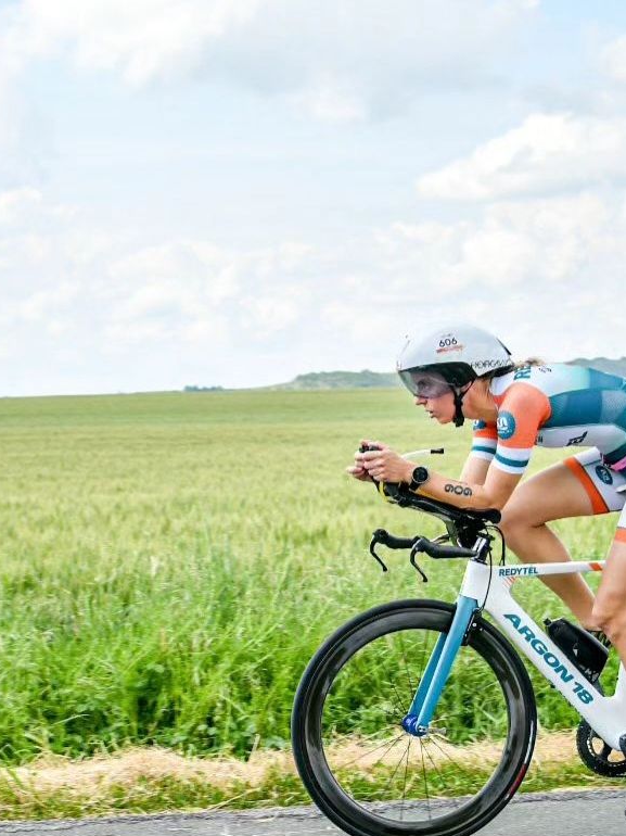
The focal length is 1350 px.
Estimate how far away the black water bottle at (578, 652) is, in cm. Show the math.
Edge pixels: (544, 623), (600, 685)
Physical size ≈ 31.2 cm
Size in pixels = √((600 − 544)² + (685 − 623)²) = 84 px
Distance from the camera = focal length × physical size / size in pixels = 1350 × 31.2 / 84 = 501.4 cm
